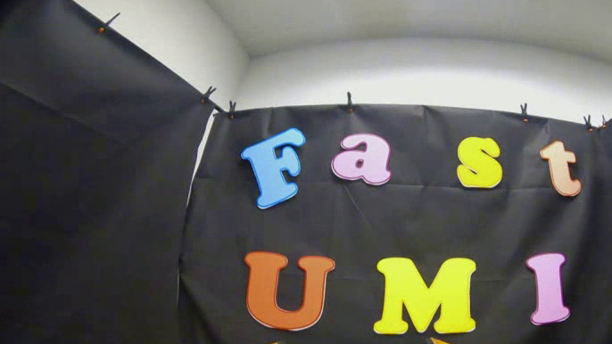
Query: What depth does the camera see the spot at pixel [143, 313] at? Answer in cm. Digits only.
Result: 71.5
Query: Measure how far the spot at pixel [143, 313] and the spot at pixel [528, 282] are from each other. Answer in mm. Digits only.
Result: 1273
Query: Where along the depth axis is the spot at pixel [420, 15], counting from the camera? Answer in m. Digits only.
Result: 1.801
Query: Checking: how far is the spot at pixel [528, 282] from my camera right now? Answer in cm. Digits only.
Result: 63.8
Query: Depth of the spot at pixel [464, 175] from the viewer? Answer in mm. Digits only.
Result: 909
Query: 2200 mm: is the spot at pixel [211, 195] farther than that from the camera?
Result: no
